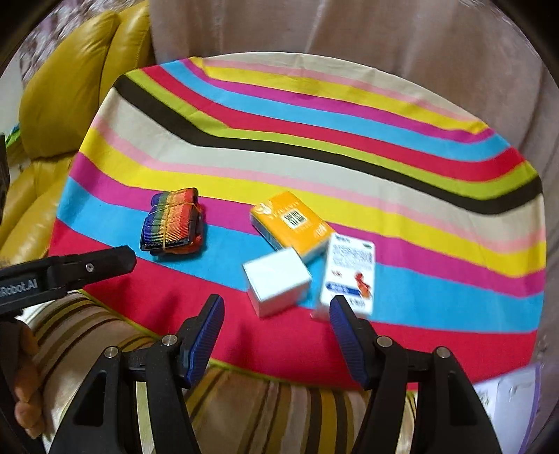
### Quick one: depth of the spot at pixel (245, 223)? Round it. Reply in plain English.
Relative to the camera, the spot at pixel (245, 223) sits at a depth of 24 cm.

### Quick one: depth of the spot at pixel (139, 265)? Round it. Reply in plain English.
Relative to the camera, the spot at pixel (139, 265) sits at a depth of 20 cm.

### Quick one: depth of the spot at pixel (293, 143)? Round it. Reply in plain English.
Relative to the camera, the spot at pixel (293, 143) sits at a depth of 36 cm.

